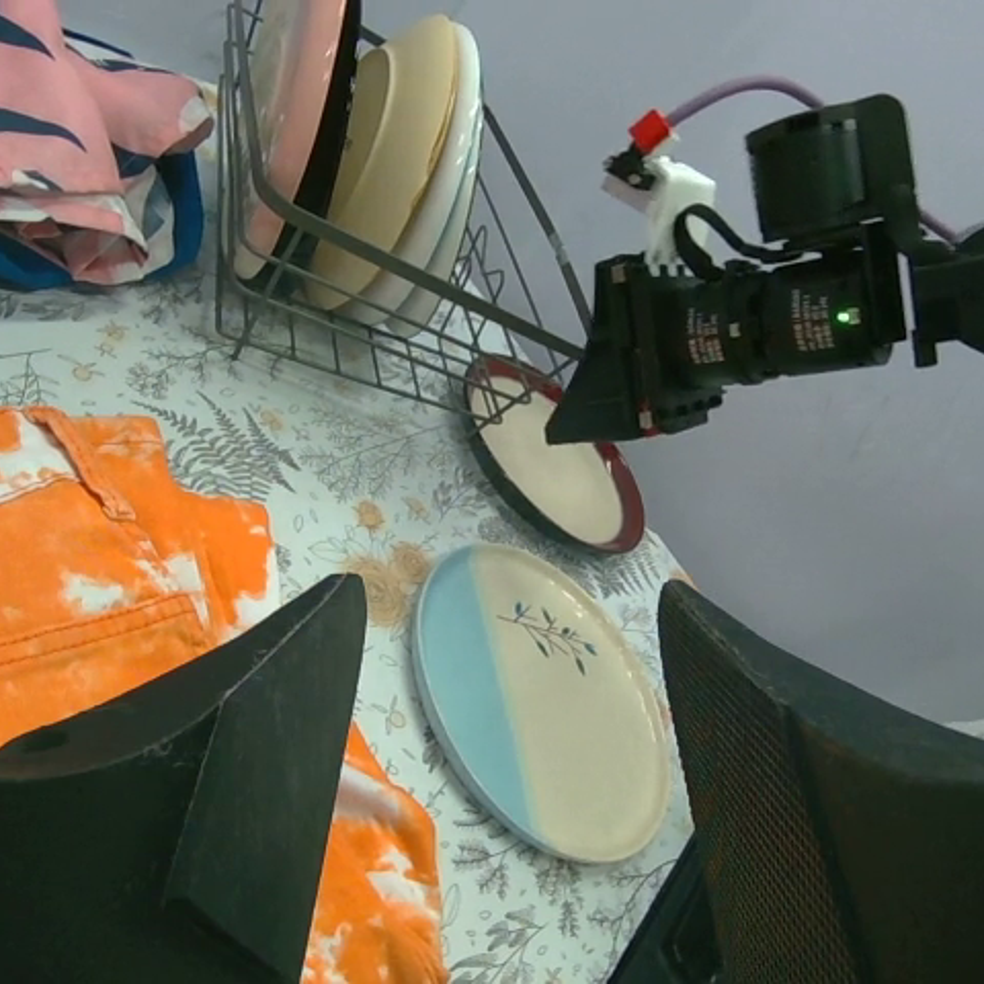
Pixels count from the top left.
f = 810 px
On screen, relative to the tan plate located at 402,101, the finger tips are lower.
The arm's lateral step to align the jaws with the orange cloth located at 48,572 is 7 in to the left.
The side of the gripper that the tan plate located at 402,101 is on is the left.
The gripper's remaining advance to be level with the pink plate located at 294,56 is 14 in.
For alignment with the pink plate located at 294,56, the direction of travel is left.
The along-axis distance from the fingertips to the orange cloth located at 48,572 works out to 3 in.
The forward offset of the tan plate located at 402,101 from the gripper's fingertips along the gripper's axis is 16 in.
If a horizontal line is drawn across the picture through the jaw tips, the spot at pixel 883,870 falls below it.
